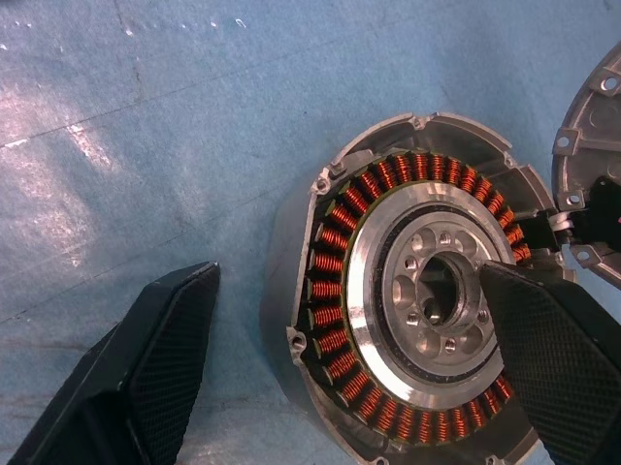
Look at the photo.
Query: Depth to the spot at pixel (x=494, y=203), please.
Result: 0.111 meters
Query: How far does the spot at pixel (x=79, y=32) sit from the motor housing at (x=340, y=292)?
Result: 0.091 meters
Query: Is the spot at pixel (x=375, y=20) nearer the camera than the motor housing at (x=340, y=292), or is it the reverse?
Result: the motor housing at (x=340, y=292)
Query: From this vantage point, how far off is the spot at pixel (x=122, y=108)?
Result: 0.096 meters
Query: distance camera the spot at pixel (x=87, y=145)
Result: 0.093 meters
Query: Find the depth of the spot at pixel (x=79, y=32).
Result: 0.093 meters
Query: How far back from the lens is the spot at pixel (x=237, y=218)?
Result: 0.107 meters
